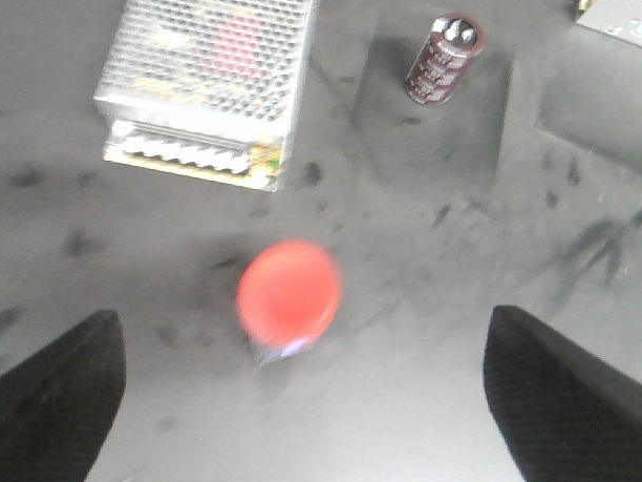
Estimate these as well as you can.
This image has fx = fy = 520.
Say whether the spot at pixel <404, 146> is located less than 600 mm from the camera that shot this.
yes
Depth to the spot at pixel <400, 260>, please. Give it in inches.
11.7 in
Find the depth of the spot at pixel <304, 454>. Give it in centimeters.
26.2 cm
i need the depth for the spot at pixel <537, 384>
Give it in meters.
0.104 m
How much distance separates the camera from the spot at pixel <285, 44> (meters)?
0.282 m
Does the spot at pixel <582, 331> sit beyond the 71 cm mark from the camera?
no
